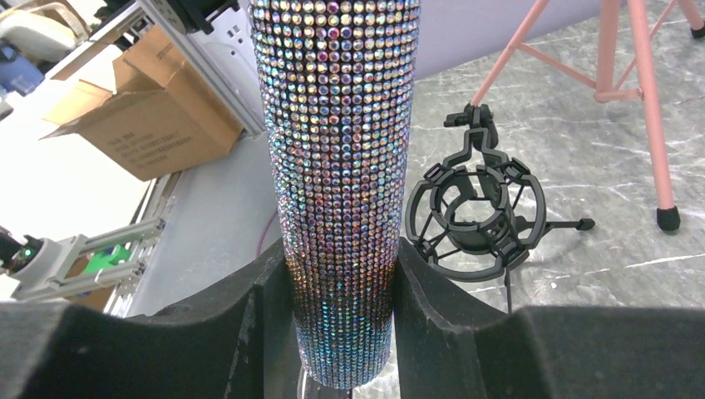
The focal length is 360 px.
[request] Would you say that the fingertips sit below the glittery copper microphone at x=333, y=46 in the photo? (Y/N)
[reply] Y
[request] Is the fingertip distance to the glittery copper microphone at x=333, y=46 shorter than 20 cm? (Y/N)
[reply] Y
